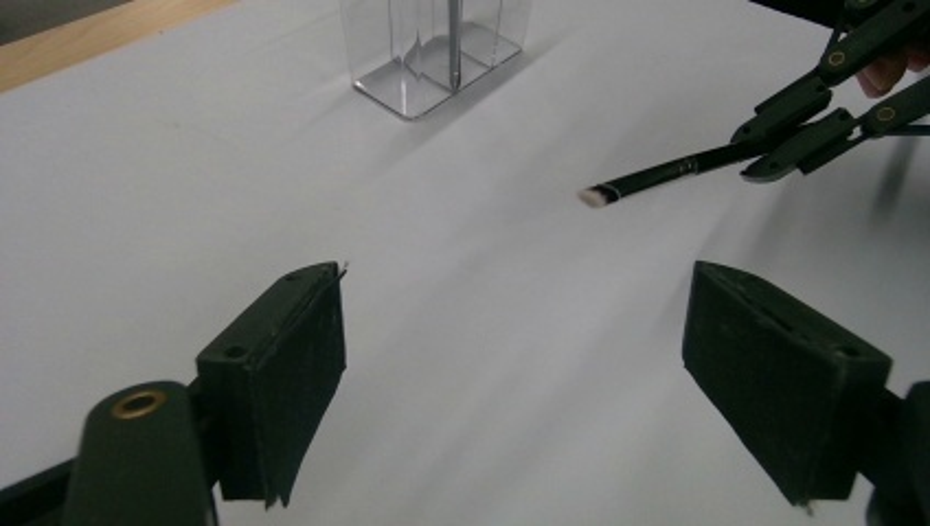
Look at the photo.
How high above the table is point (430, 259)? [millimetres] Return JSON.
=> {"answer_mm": 0}
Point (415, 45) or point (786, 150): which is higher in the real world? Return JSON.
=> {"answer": "point (786, 150)"}
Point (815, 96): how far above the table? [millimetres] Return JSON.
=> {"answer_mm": 99}
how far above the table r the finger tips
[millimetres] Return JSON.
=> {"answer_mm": 102}
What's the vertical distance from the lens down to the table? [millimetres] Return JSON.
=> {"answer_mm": 196}
